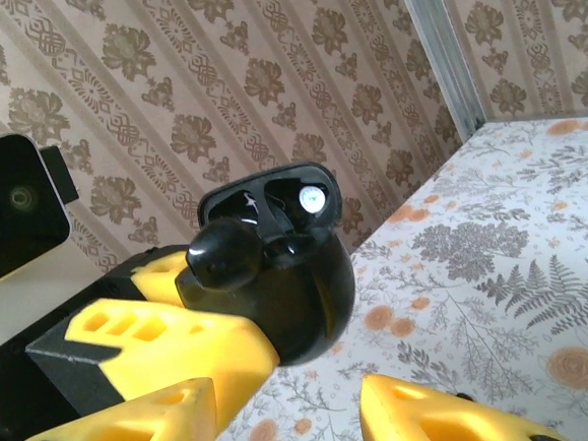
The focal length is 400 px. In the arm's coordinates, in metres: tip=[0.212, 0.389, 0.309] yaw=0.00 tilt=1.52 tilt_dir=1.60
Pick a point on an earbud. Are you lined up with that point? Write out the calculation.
Earbud: pixel (224, 254)
Where the gripper would land, going straight down: below the image
Error right in the image ≈ 0.008 m
Error up in the image ≈ 0.006 m
Image right, in the arm's axes = (cos(yaw), sin(yaw)) = (cos(0.00), sin(0.00)) = (1.000, 0.000)
Image up, in the arm's axes = (-sin(yaw), cos(yaw)) = (0.000, 1.000)
Move = error right × image right + error up × image up = 0.008 × (1.000, 0.000) + 0.006 × (0.000, 1.000) = (0.008, 0.006) m
Target = tip + move = (0.212, 0.389) + (0.008, 0.006) = (0.220, 0.395) m
Distance to move = √(0.008² + 0.006²) = 0.010 m
Lined up (within 0.02 m)? 0.010 < 0.02, so yes
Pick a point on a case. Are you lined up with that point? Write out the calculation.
Case: pixel (301, 295)
Where the gripper would land, going straight down: below the image
Error right in the image ≈ 0.016 m
Error up in the image ≈ 0.006 m
Image right, in the arm's axes = (cos(yaw), sin(yaw)) = (cos(0.00), sin(0.00)) = (1.000, 0.000)
Image up, in the arm's axes = (-sin(yaw), cos(yaw)) = (0.000, 1.000)
Move = error right × image right + error up × image up = 0.016 × (1.000, 0.000) + 0.006 × (0.000, 1.000) = (0.016, 0.006) m
Target = tip + move = (0.212, 0.389) + (0.016, 0.006) = (0.228, 0.395) m
Distance to move = √(0.016² + 0.006²) = 0.017 m
Lined up (within 0.02 m)? 0.017 < 0.02, so yes
